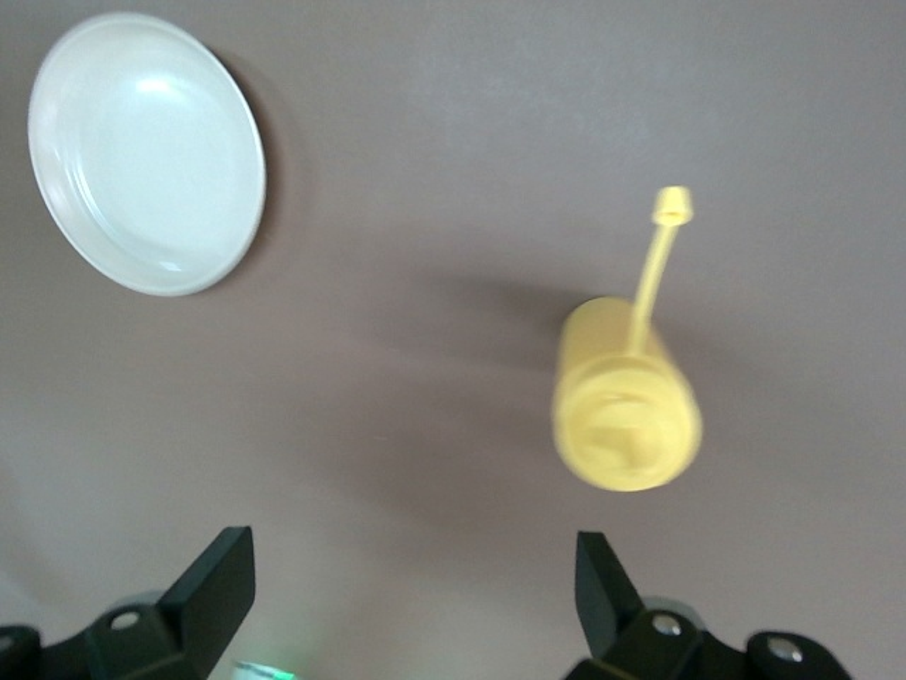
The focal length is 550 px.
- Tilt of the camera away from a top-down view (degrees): 20
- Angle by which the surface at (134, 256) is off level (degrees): 24
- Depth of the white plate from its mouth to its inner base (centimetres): 1.6
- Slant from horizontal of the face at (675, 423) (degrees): 25
